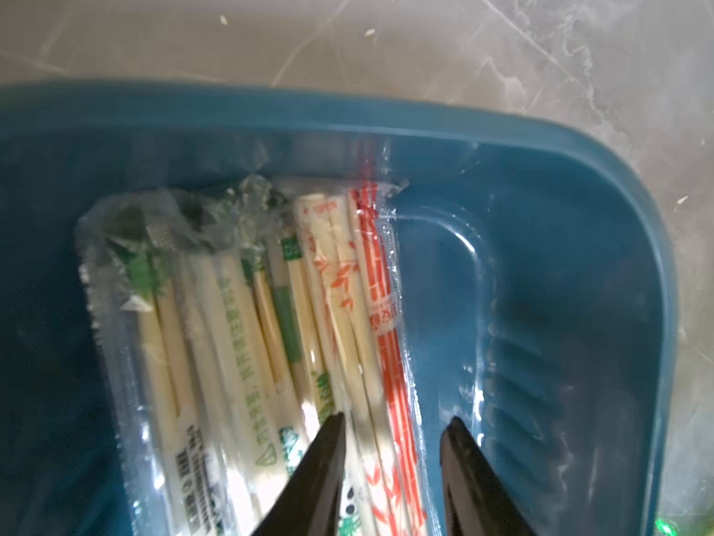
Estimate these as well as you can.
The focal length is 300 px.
In camera coordinates, pixel (352, 238) has a depth of 10 centimetres.
In camera coordinates, pixel (705, 390) has a depth of 18 centimetres.
In camera coordinates, pixel (434, 404) has a depth of 13 centimetres.
In camera coordinates, pixel (421, 48) has a depth of 11 centimetres.
In camera coordinates, pixel (302, 426) has a depth of 11 centimetres.
In camera coordinates, pixel (115, 471) has a depth of 10 centimetres.
In camera coordinates, pixel (677, 425) has a depth of 18 centimetres.
